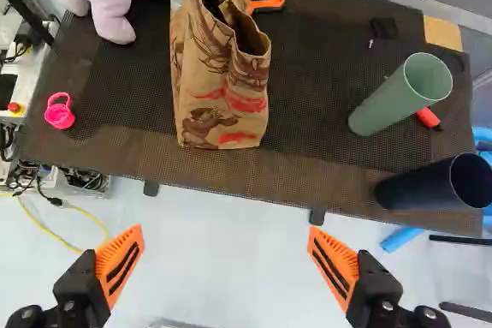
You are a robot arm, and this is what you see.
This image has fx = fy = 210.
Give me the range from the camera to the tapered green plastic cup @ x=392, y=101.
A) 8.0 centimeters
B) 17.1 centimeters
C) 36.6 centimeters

C)

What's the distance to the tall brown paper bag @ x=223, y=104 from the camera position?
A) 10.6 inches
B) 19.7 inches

A)

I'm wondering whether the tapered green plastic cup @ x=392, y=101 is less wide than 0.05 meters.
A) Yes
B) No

B)

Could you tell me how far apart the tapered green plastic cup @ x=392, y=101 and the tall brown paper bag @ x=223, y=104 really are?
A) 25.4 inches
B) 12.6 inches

B)

